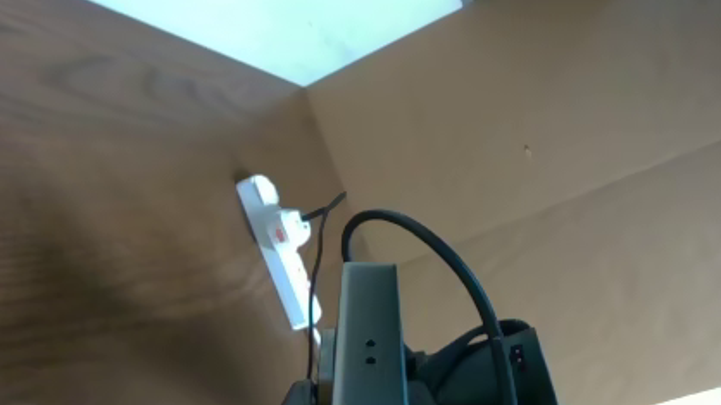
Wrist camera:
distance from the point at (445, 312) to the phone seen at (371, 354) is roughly 1.032 m
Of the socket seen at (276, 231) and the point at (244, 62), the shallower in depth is the socket seen at (276, 231).
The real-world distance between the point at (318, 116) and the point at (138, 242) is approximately 0.692 m.
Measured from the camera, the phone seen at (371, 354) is 0.087 m away.
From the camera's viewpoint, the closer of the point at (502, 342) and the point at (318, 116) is the point at (502, 342).
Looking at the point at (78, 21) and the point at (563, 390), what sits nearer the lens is the point at (78, 21).
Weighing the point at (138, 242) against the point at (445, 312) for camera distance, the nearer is the point at (138, 242).
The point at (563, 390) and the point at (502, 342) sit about 0.857 m from each other.
